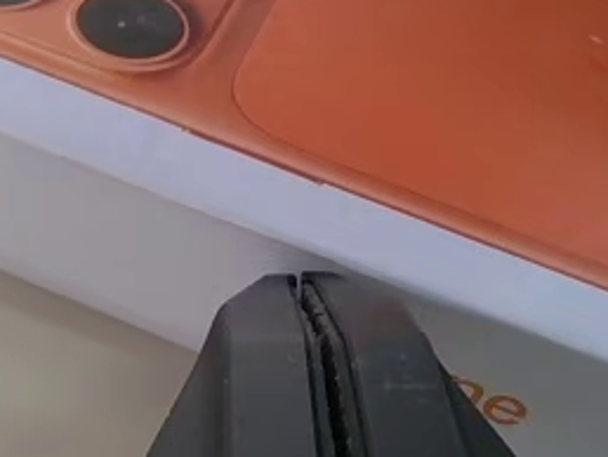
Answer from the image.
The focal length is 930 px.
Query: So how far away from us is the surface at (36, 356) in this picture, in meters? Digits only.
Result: 0.128
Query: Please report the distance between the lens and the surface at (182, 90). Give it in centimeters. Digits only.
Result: 10.7
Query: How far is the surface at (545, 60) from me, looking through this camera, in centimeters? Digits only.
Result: 12.5
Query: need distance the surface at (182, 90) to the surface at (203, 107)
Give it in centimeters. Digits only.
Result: 0.3
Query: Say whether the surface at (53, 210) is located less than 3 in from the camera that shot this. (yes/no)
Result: No.
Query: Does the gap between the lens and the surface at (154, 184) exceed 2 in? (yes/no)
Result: Yes.
